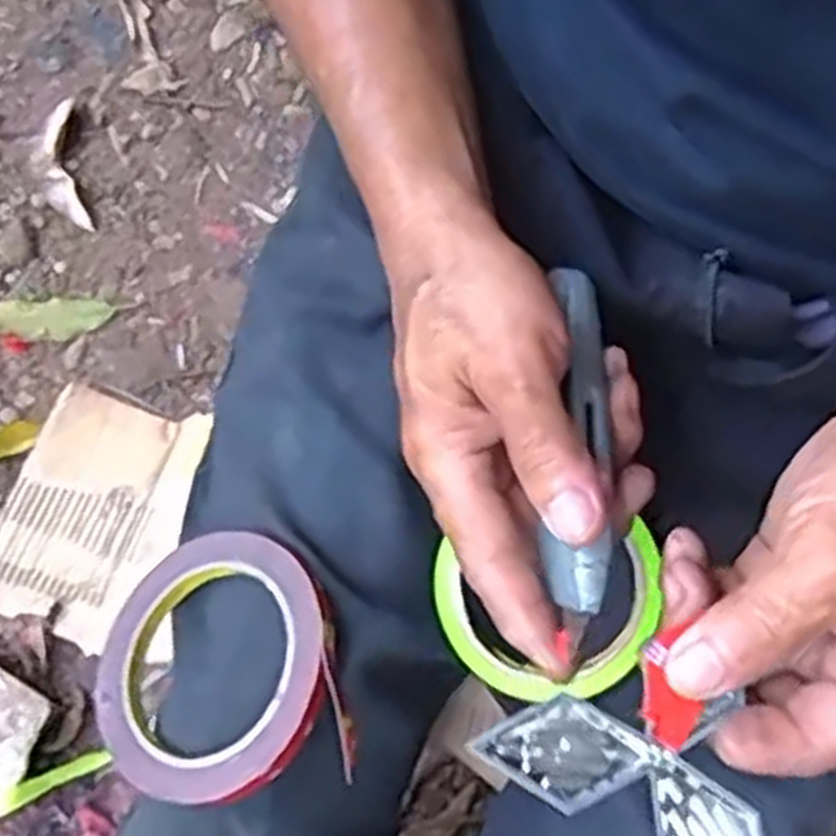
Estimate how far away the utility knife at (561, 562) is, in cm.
35.8
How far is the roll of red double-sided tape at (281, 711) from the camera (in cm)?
41.9
